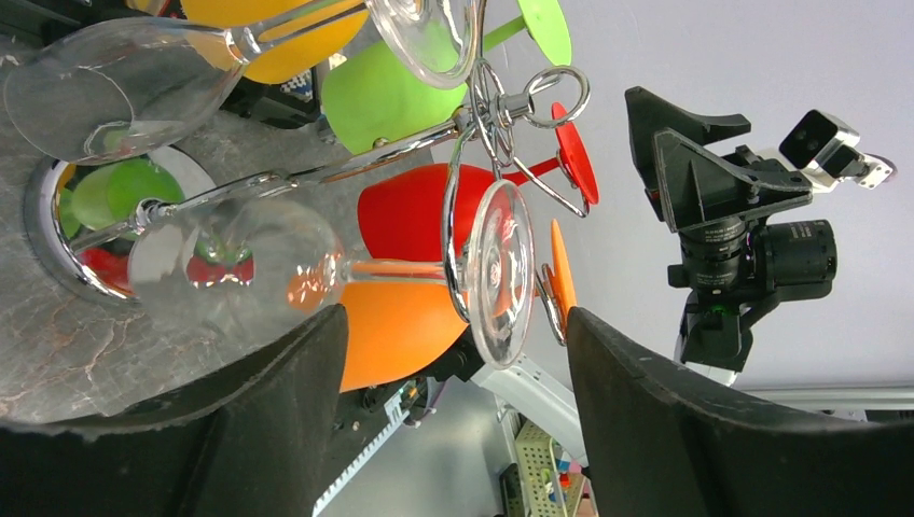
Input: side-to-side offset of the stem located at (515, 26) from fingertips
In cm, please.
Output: Close to 3.5 cm to the right.
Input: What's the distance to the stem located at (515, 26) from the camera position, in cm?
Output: Roughly 28.6 cm.
